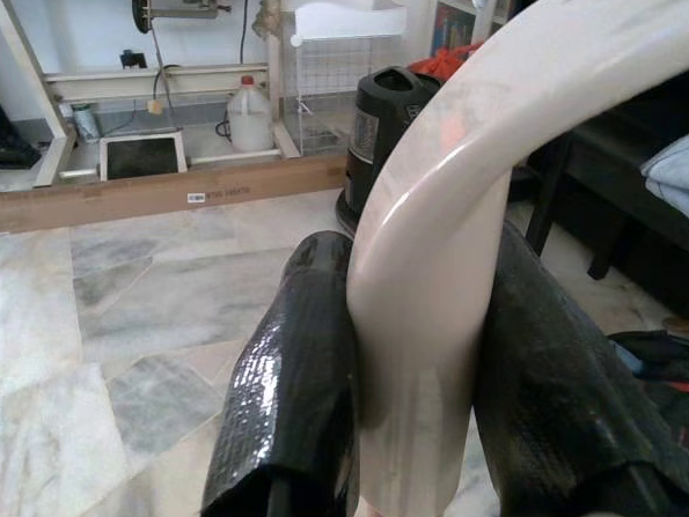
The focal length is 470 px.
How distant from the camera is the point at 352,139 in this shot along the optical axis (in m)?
1.16

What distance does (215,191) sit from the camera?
1.35m

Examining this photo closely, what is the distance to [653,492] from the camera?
0.08m

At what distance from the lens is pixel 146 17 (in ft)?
3.77

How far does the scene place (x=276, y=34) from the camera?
148.9cm

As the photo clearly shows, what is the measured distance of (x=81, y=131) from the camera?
163.6 centimetres

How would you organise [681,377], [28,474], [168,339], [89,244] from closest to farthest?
1. [681,377]
2. [28,474]
3. [168,339]
4. [89,244]

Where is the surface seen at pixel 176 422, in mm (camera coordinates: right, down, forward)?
(-296, 290, 829)

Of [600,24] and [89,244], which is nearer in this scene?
[600,24]

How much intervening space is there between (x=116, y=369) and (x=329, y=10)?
3.452 ft

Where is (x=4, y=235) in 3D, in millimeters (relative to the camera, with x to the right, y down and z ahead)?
(-890, -61, 1239)

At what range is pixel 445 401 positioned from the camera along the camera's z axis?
7.4cm

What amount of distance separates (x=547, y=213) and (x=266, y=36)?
107.1 centimetres

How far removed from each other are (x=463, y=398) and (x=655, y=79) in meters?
0.06

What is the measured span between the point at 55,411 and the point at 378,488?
947mm

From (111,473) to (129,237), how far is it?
25.95 inches

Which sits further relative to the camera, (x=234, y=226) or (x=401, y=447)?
(x=234, y=226)

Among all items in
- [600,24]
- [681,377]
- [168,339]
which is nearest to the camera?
[600,24]

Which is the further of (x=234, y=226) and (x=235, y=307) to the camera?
(x=234, y=226)

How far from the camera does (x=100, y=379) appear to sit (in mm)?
896

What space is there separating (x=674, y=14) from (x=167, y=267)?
1186 millimetres

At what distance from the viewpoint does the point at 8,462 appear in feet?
2.54

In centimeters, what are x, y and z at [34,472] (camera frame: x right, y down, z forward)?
(-49.8, 34.4, 76.1)
